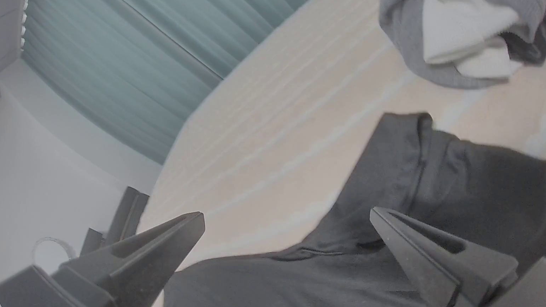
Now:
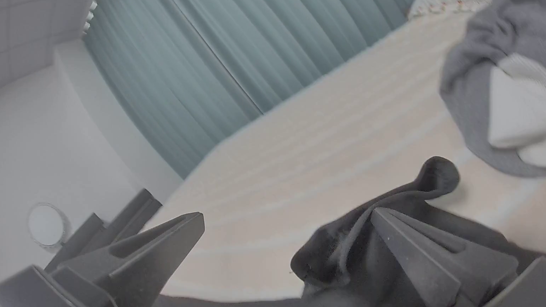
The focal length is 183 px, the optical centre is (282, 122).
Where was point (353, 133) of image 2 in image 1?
[309, 76]
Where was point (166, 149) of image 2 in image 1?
[137, 141]
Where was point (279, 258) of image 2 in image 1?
[264, 199]
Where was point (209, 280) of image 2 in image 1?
[211, 240]
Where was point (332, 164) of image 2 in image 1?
[294, 107]
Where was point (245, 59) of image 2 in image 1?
[194, 28]
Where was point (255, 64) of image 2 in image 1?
[205, 32]
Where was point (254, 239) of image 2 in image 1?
[239, 191]
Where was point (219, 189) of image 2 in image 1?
[199, 160]
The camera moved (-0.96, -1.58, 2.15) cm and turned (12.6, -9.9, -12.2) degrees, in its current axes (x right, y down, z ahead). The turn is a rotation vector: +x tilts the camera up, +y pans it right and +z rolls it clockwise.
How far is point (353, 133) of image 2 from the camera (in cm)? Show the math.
In image 1: (309, 76)
Lens distortion: small
Without the rotation = (309, 76) rotated by (-12.6, 9.9, 12.2) degrees = (346, 126)
Shift in x = 346 - 353 = -7 px, too small to triangulate
Depth by eye: about 33.6 cm
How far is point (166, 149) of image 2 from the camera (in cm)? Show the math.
In image 1: (137, 141)
Lens distortion: too large to triangulate
Depth by eye: about 204.4 cm
